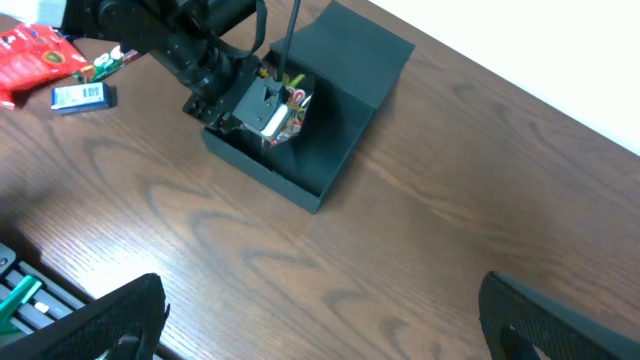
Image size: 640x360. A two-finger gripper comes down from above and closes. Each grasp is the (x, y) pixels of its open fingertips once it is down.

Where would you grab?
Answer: [[73, 82], [98, 120]]

